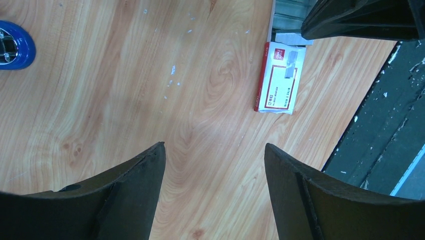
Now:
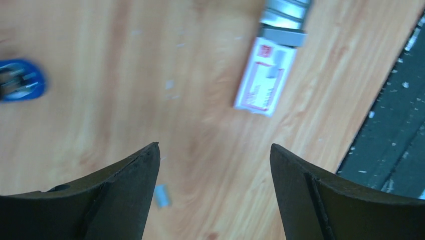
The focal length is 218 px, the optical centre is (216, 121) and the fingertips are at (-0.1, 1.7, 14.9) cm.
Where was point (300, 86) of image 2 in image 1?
[300, 86]
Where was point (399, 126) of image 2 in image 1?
[377, 131]
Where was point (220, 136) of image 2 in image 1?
[218, 128]
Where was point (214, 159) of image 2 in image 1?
[210, 152]
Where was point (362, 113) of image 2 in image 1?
[348, 117]
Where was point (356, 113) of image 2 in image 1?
[343, 116]
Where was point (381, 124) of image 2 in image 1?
[363, 129]
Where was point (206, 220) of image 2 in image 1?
[194, 215]
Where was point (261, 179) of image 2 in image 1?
[253, 175]
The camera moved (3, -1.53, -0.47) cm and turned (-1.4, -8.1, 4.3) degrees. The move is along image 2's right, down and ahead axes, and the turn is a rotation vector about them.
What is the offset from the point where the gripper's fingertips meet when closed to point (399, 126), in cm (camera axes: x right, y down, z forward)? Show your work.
In image 1: (377, 131)
Lens distortion: small
Corrected for the turn = (377, 131) rotated by (1.4, 8.1, -4.3) degrees = (431, 112)
Shift in x = 431 - 399 = 32 px
Pixels from centre = 431 - 216 = 215 px
Depth = (focal length * move right - pixels from centre * move ahead) / shift = (218 * 3 - 215 * (-0.47)) / 32 = (654 - (-101.05)) / 32 = 755.05 / 32 = 23.6 cm
Right of the camera ~ 20.2 cm
Down from the camera ~ 0.5 cm
From the fingertips = (right, down, depth) - fingertips = (20.2, 0.5, 23.6) - (-0.1, 1.7, 14.9) = (20.3, -1.2, 8.7) cm
Between the fingers? no
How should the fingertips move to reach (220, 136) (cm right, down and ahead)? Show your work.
In image 1: (218, 128)
Lens distortion: small
Corrected for the turn = (218, 128) rotated by (1.4, 8.1, -4.3) degrees = (249, 121)
Shift in x = 249 - 220 = 29 px
Pixels from centre = 249 - 216 = 33 px
Depth = (focal length * move right - pixels from centre * move ahead) / shift = (218 * 3 - 33 * (-0.47)) / 29 = (654 - (-15.51)) / 29 = 669.51 / 29 = 23.1 cm
Right of the camera = (x - centre x) * depth / focal length = (220 - 216) * 23.1 / 218 = 0.4 cm
Down from the camera = (y - centre y) * depth / focal length = (136 - 121) * 23.1 / 218 = 1.6 cm
From the fingertips = (right, down, depth) - fingertips = (0.4, 1.6, 23.1) - (-0.1, 1.7, 14.9) = (0.5, -0.1, 8.2) cm
Between the fingers? no
